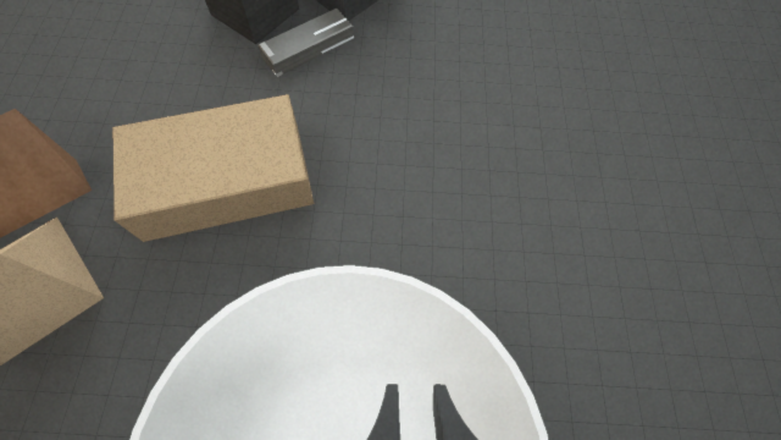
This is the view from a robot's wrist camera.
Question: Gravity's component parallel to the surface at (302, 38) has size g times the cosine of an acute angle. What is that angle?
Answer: 90 degrees

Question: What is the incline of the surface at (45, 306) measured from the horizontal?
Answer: 90 degrees

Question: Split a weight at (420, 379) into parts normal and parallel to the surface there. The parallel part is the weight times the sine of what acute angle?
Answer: 34 degrees

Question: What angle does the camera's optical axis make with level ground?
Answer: 66 degrees

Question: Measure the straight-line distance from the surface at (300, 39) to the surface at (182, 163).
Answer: 0.111 metres

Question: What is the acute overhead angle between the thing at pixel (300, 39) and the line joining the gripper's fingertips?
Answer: 36 degrees

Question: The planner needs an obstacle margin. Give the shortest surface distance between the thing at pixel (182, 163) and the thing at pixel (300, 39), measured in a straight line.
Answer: 0.039 metres

